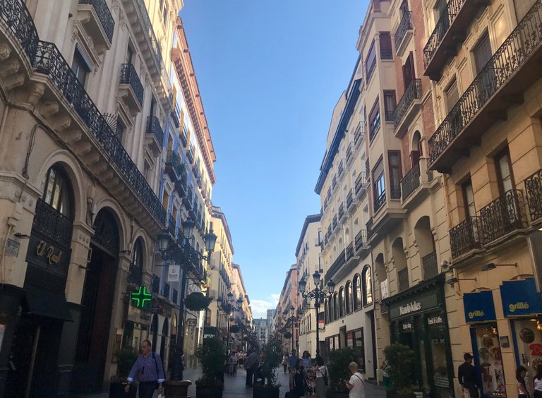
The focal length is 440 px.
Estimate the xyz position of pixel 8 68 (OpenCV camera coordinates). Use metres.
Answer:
(-5.48, -2.71, 9.22)

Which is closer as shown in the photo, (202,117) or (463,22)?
(463,22)

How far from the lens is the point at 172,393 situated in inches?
469

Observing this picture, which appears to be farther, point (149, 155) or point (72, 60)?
point (149, 155)

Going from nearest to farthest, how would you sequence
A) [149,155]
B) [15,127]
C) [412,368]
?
[15,127], [412,368], [149,155]

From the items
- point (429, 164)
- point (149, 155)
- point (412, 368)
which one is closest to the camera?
point (412, 368)

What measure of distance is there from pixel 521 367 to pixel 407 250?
341 inches

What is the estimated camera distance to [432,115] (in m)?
16.0

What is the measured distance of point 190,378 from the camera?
24.2 metres

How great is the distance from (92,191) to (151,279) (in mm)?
8663

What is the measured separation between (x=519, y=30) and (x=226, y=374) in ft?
98.0

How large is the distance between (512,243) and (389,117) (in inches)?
457

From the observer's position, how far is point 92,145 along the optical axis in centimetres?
1310

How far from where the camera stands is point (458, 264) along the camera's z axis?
13.0 meters

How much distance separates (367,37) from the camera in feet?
79.2

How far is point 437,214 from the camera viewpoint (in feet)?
49.6

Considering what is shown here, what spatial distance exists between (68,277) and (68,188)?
259cm

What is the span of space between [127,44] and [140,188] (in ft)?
19.2

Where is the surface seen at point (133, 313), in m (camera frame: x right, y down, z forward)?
(-5.71, 4.77, 18.42)

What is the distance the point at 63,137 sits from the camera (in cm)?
1189

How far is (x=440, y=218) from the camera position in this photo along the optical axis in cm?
1485

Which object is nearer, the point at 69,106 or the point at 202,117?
the point at 69,106

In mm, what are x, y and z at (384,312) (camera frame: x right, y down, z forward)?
(5355, 5388, 20922)
